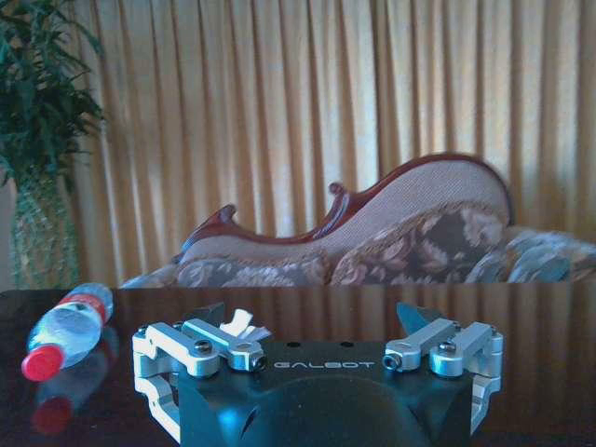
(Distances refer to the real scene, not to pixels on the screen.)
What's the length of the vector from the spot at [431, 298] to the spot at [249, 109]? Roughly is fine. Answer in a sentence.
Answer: I'd say 2.1m.
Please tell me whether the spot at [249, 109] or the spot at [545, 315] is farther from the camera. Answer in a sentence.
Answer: The spot at [249, 109] is more distant.
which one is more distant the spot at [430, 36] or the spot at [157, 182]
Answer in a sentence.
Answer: The spot at [157, 182] is the more distant one.
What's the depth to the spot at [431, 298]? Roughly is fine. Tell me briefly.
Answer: Roughly 0.5m.
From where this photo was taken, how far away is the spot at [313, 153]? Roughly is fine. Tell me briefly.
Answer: Somewhere near 2.3m.
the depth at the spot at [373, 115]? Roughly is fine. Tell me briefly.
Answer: About 2.2m.
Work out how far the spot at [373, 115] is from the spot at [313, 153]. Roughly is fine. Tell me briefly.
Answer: Roughly 0.4m.
